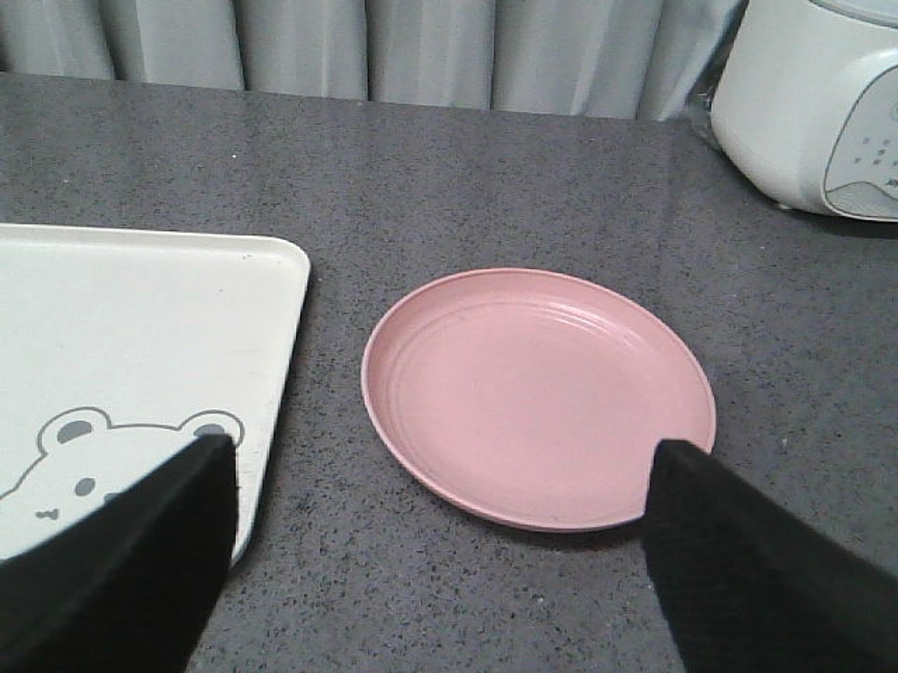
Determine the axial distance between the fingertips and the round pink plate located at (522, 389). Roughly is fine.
About 266 mm along the axis.
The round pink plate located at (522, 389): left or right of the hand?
Right.
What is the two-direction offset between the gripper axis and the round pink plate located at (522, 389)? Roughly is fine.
Move the gripper 48 mm to the right and 117 mm down.
